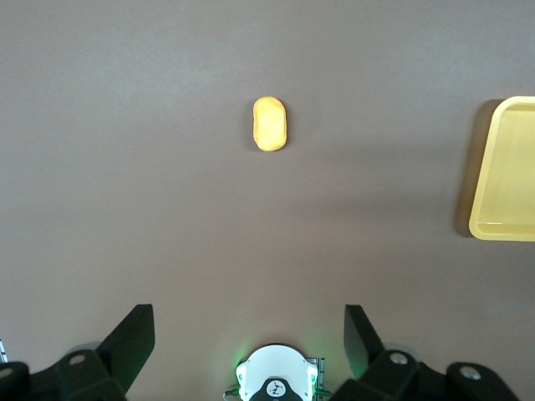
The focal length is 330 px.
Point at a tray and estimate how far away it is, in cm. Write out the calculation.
Position in the image: (502, 216)
Edge pixels: (501, 103), (501, 240)
Size in pixels = 240 - 103 = 137 px
Actual size ≈ 25.2 cm
Distance from the camera = focal length · actual size / size in pixels = 330 · 25.2 / 137 = 60.7 cm
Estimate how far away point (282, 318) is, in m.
0.70
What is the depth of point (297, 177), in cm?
61.7
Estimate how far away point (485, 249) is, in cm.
63.9
